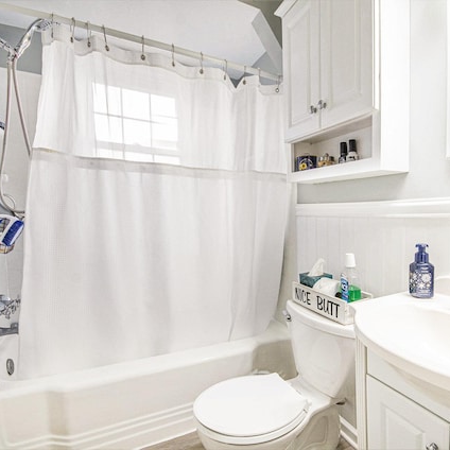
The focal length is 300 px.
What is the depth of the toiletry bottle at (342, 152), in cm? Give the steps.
Endpoints: (344, 141), (342, 163)
Real size ≈ 9.6 cm
Apparent size = √((344 - 342)² + (163 - 141)²) = 22 px
Depth = focal length × real size / apparent size = 300 × 9.6 / 22 = 130.9 cm
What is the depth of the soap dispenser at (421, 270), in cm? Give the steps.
Endpoints: (421, 243), (421, 298)
Real size ≈ 18.0 cm
Apparent size = 298 - 243 = 55 px
Depth = focal length × real size / apparent size = 300 × 18.0 / 55 = 98.2 cm
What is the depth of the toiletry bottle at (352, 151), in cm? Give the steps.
Endpoints: (352, 139), (352, 161)
Real size ≈ 9.6 cm
Apparent size = 161 - 139 = 22 px
Depth = focal length × real size / apparent size = 300 × 9.6 / 22 = 130.9 cm
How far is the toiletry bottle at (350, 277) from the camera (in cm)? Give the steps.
Endpoints: (345, 253), (355, 301)
Real size ≈ 19.5 cm
Apparent size = √((355 - 345)² + (301 - 253)²) = 49 px
Depth = focal length × real size / apparent size = 300 × 19.5 / 49 = 119.4 cm
